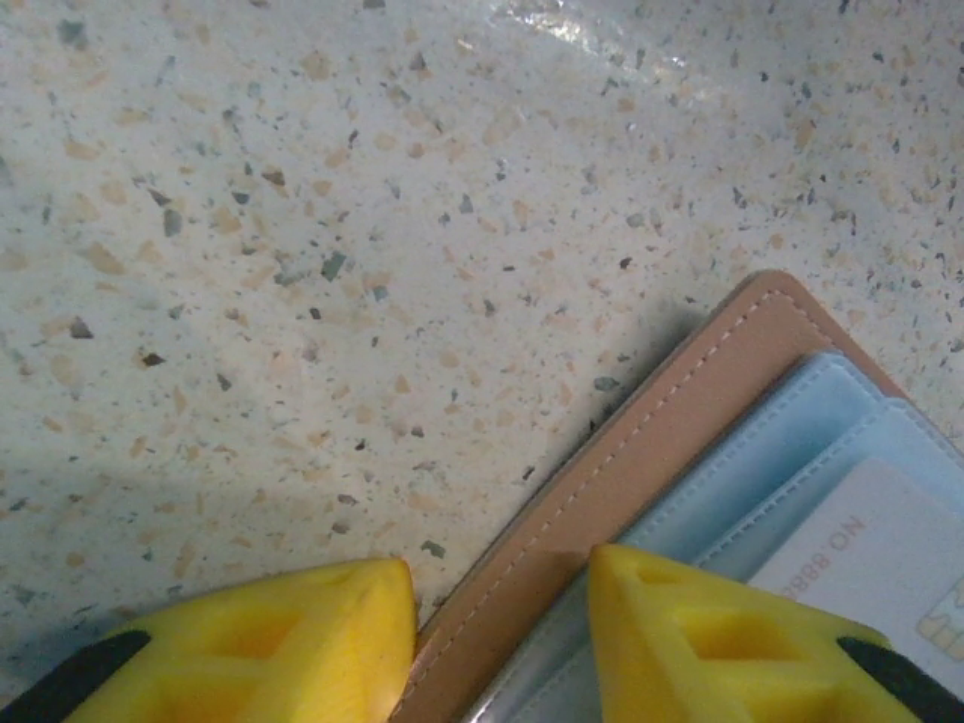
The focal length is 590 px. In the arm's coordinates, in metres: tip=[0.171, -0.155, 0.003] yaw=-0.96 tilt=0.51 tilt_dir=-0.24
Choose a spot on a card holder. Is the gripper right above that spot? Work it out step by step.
Card holder: pixel (663, 439)
Spot straight below the gripper: (490, 576)
Error right in the picture ≈ 0.025 m
Error up in the picture ≈ 0.022 m
Picture right, in the arm's axes = (cos(yaw), sin(yaw)) = (cos(-0.96), sin(-0.96)) = (0.574, -0.819)
Picture up, in the arm's axes = (-sin(yaw), cos(yaw)) = (0.819, 0.574)
Move = error right · picture right + error up · picture up = 0.025 · (0.574, -0.819) + 0.022 · (0.819, 0.574) = (0.032, -0.008) m
Target = tip + move = (0.171, -0.155) + (0.032, -0.008) = (0.203, -0.163) m
Length of the move = √(0.032² + (-0.008)²) = 0.033 m
Lined up (within 0.02 m)? 0.033 ≥ 0.02, so no
